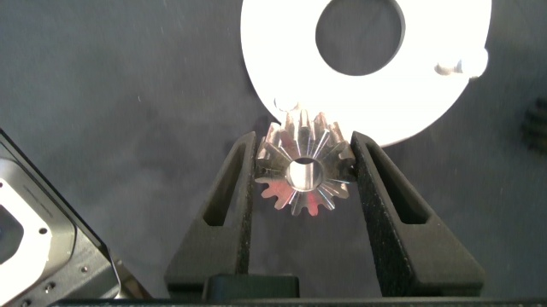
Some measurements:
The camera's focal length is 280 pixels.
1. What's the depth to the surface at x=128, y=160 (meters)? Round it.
about 0.21 m
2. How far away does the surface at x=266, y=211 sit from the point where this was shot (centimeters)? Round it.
about 21 cm
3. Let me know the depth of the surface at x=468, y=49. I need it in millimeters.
about 153 mm
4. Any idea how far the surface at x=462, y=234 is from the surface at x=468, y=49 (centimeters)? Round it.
about 12 cm
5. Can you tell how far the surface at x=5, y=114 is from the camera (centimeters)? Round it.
about 21 cm
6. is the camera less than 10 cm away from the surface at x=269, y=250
no
